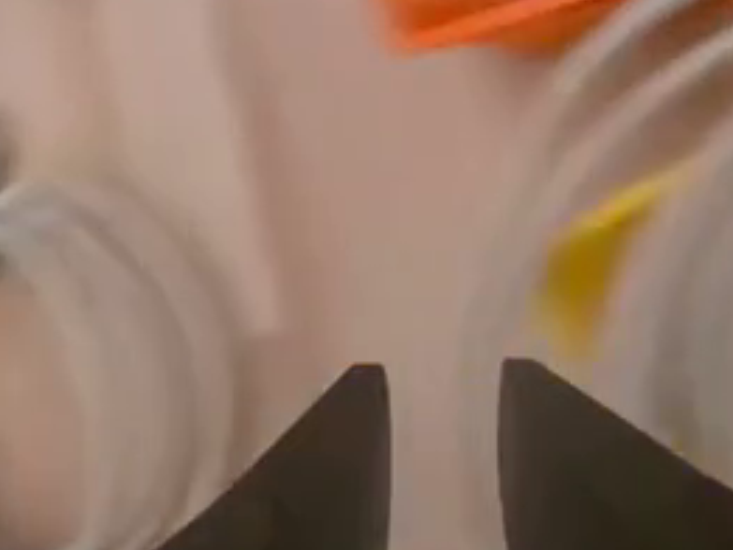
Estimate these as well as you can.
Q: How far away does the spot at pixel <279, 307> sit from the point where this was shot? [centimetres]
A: Roughly 27.7 centimetres
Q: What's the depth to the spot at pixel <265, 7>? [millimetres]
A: Roughly 287 millimetres
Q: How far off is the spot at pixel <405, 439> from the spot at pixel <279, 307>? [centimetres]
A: Roughly 5.6 centimetres
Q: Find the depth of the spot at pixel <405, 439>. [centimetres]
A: Roughly 25.8 centimetres
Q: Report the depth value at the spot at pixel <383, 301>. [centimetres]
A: Roughly 26.3 centimetres
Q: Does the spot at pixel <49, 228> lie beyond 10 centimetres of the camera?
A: Yes
